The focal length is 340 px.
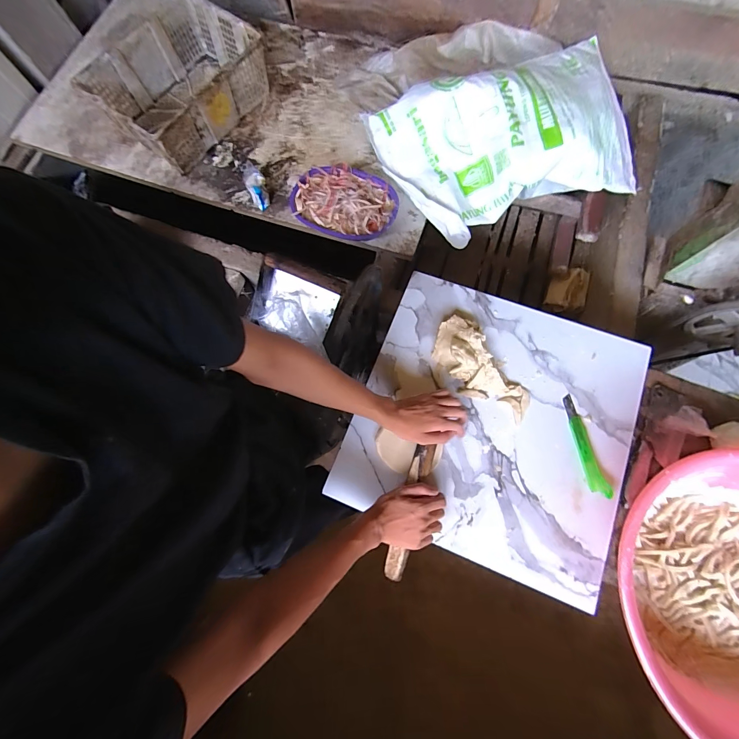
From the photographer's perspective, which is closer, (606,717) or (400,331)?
(400,331)

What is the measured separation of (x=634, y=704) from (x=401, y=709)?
2.796 ft

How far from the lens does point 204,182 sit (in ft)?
3.498

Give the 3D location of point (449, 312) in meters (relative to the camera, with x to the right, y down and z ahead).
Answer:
(0.166, -0.119, 0.705)

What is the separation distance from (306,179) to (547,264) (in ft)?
2.759

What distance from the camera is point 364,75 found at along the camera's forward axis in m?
1.126

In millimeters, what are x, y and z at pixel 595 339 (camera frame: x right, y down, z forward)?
(451, -60, 676)

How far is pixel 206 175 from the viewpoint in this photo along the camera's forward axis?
1.072 meters

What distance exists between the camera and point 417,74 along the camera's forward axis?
1.084 metres

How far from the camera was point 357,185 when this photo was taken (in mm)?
962

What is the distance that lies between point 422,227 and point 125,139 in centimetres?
100.0

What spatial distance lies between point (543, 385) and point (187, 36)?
5.156 feet

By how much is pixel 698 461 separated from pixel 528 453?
0.236 meters

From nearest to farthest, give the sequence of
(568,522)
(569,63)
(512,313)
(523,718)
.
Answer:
1. (568,522)
2. (512,313)
3. (569,63)
4. (523,718)

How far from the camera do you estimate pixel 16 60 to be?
3.268 feet

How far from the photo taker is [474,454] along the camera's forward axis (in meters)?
0.632

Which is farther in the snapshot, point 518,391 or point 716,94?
point 716,94

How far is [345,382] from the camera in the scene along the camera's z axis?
511mm

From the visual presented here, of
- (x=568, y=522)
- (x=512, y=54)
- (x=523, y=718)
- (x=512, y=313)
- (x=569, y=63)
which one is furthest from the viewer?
(x=523, y=718)

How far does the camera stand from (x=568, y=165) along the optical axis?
2.913 feet

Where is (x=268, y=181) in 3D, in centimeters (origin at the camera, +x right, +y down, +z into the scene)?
(-31.7, -59.0, 106.4)

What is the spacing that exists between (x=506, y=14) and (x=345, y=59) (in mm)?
565

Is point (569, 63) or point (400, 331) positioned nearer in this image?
point (400, 331)
